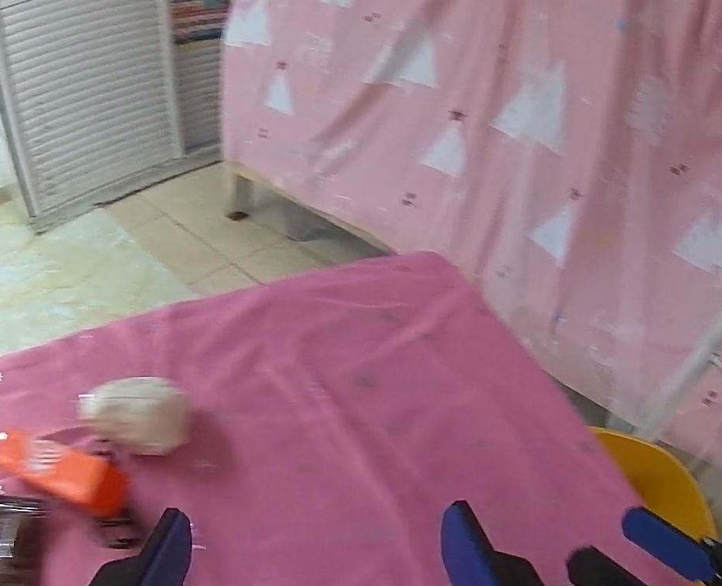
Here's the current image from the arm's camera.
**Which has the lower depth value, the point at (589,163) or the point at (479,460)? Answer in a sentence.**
Between the point at (479,460) and the point at (589,163), the nearer to the camera turns out to be the point at (479,460).

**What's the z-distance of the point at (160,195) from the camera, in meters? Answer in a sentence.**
The point at (160,195) has a depth from the camera of 2.01 m.

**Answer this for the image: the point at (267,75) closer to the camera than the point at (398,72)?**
no

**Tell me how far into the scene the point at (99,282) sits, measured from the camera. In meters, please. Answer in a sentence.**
The point at (99,282) lies at roughly 1.51 m from the camera.

